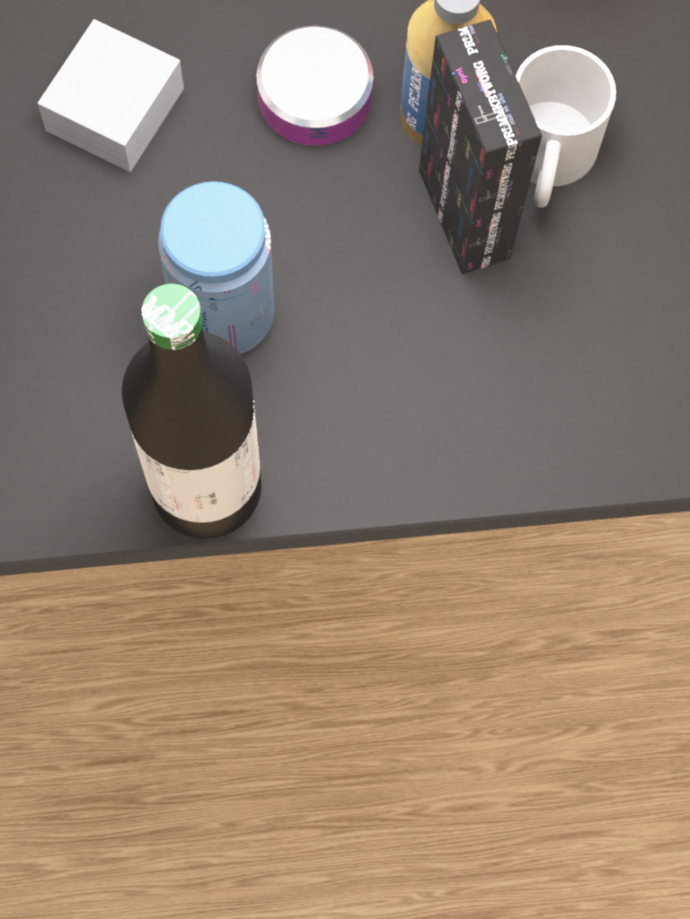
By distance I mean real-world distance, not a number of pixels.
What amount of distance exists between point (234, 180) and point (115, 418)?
0.202 meters

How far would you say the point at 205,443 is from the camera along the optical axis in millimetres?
964

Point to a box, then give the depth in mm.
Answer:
[477, 145], 1051 mm

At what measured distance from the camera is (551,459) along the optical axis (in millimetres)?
1165

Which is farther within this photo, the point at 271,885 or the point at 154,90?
the point at 271,885

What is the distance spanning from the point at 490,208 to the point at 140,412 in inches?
11.87

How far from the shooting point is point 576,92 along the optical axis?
48.37 inches

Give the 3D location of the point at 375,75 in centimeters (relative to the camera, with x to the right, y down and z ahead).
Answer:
(2.3, -28.8, 125.9)

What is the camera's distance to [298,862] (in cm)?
190.1

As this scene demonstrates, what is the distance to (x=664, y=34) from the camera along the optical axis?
4.182 feet

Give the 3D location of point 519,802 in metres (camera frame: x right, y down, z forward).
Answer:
(0.201, 0.395, 1.926)

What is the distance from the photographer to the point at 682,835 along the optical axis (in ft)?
6.292

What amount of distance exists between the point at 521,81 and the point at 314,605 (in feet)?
3.055

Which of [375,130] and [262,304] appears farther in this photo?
[375,130]

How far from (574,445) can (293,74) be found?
13.33 inches

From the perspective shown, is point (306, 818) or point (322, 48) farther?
point (306, 818)

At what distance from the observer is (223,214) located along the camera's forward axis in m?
1.068

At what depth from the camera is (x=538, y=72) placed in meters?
1.204
